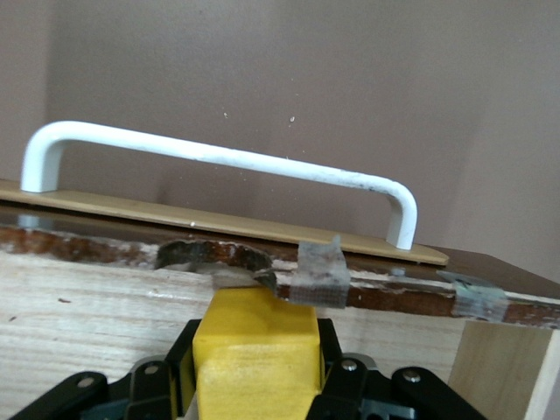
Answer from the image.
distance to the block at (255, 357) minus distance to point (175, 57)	-13 cm
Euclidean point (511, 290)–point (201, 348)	12 cm
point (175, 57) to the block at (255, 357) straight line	23 cm
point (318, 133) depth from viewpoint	28 cm
